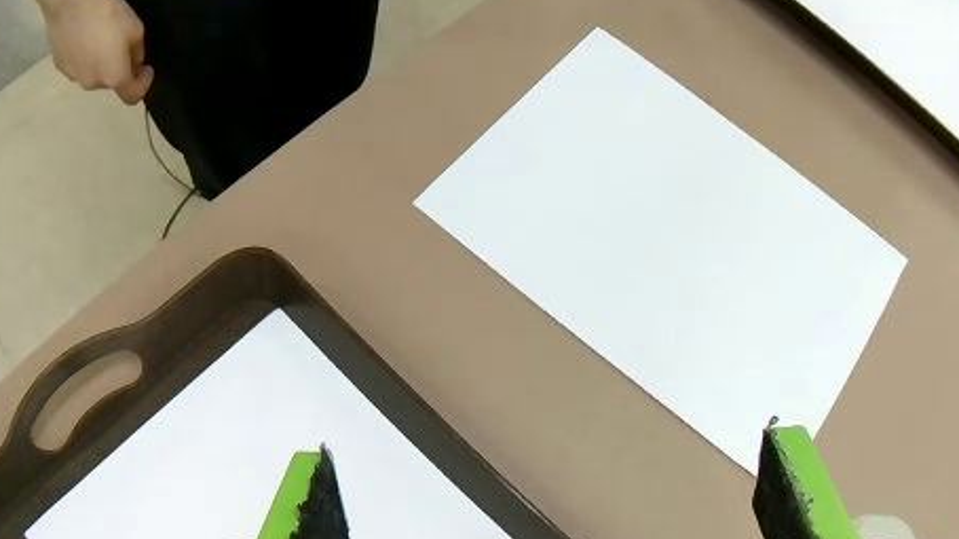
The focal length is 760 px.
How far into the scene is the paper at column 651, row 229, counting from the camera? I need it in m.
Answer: 0.501m
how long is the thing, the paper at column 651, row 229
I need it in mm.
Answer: 296mm
